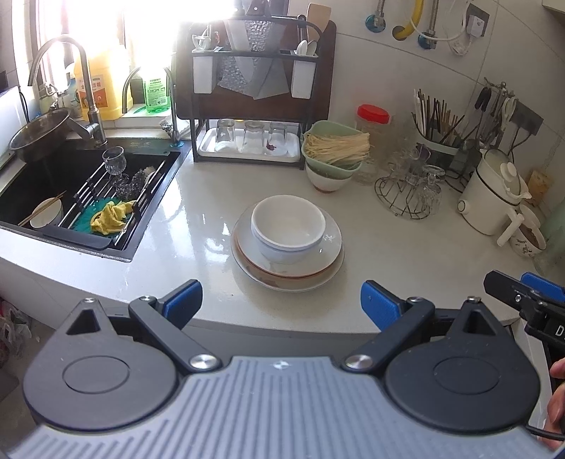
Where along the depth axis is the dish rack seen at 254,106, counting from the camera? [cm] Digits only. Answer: 65.7
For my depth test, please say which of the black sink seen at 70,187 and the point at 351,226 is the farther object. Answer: black sink seen at 70,187
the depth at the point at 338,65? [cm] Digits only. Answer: 63.7
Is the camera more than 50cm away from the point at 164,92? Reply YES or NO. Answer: YES.
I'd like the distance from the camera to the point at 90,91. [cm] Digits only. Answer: 58.3
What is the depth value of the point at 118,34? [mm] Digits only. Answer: 621
